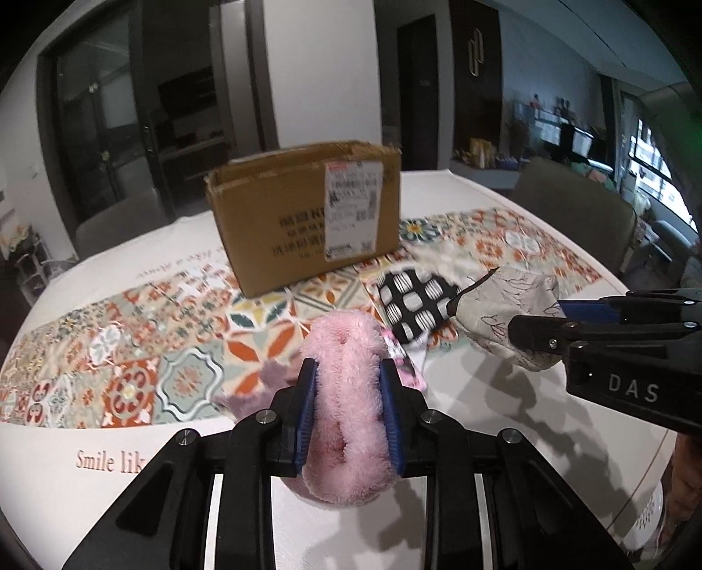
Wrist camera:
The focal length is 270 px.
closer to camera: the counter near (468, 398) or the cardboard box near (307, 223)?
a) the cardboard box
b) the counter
b

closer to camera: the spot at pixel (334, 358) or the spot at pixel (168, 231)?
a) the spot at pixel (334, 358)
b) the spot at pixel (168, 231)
a

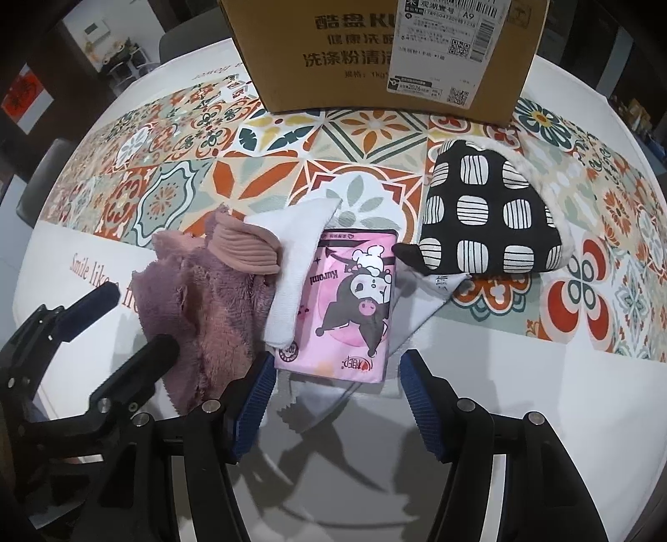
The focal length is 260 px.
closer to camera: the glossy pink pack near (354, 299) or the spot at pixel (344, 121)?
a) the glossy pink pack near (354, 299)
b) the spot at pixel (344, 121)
a

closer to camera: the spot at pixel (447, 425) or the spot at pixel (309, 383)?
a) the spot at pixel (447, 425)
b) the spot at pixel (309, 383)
a

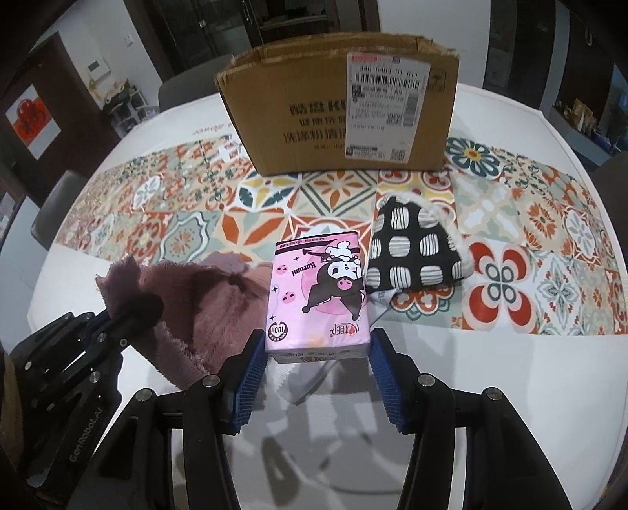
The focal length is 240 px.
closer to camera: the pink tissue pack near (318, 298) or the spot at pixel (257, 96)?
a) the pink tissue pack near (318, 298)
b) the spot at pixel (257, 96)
a

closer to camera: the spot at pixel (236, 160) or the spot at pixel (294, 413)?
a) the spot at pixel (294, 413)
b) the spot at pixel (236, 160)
a

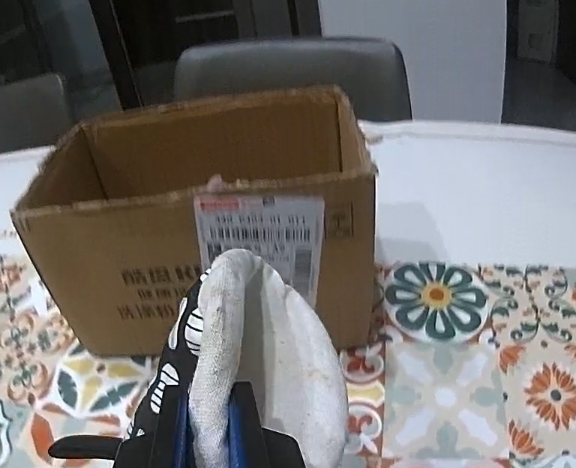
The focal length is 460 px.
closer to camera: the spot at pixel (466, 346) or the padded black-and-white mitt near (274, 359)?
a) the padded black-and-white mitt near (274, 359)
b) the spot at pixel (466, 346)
a

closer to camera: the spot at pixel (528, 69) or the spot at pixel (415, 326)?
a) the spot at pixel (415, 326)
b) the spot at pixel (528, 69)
a

